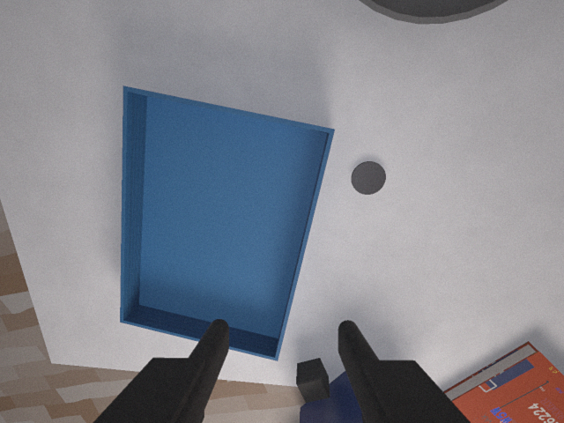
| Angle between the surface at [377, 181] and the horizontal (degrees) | 0 |
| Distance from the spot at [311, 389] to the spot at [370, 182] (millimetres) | 174 |
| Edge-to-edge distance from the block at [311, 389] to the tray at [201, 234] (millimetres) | 28 |
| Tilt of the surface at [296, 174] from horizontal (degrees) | 0 |
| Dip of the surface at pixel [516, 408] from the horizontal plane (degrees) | 0 |
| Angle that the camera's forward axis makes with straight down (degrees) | 17 |
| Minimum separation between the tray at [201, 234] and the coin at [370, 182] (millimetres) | 21 |
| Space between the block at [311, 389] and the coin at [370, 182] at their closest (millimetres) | 150 |
